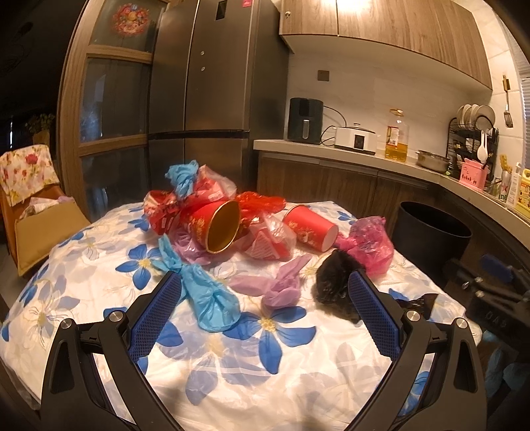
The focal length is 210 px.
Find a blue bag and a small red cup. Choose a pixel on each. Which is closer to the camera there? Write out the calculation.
Blue bag: at (205, 298), depth ≈ 20.0 cm
Small red cup: at (311, 229), depth ≈ 33.4 cm
Comparison: 20.0 < 33.4
Closer to the camera: blue bag
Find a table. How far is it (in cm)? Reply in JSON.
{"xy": [232, 381], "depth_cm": 13.7}
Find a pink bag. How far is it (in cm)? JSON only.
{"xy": [367, 245], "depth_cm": 29.7}
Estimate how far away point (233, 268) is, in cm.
29.7
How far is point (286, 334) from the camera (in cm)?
20.0
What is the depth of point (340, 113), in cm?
126.8
